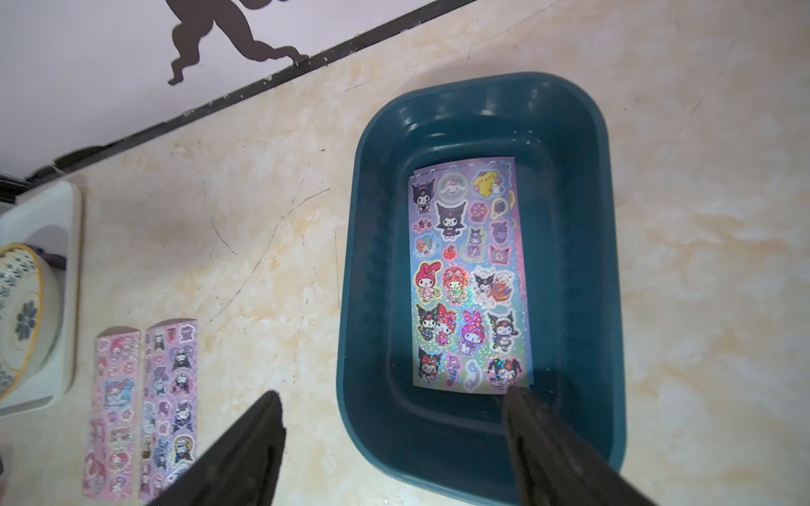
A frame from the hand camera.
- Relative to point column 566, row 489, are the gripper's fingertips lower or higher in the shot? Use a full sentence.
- The gripper's fingertips are higher in the shot.
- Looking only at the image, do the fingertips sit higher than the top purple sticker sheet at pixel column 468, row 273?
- No.
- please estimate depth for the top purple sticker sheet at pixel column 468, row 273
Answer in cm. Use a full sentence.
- The top purple sticker sheet at pixel column 468, row 273 has a depth from the camera of 23.0 centimetres.
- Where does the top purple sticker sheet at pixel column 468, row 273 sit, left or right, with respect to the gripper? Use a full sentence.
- With the gripper as reference, the top purple sticker sheet at pixel column 468, row 273 sits to the right.
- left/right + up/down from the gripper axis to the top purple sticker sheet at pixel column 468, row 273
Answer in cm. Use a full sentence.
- In the tool frame, pointing the fingers straight at the top purple sticker sheet at pixel column 468, row 273 calls for a shift of 5.8 centimetres to the right and 3.5 centimetres down.
